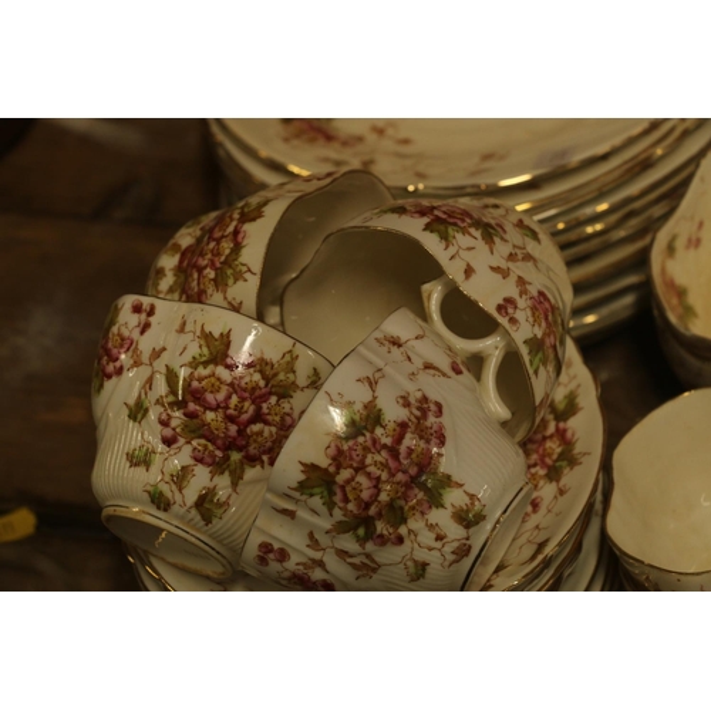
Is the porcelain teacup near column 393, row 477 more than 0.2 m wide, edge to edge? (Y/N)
N
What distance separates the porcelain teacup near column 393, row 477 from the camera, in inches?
Around 15.3 in.
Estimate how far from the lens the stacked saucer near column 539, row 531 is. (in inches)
Estimated at 16.7 in.
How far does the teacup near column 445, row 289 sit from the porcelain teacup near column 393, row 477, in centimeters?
They're about 7.0 cm apart.
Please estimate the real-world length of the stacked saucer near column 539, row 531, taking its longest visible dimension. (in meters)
I'd guess 0.143 m.
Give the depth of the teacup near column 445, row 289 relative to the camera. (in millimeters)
Roughly 432 mm from the viewpoint.
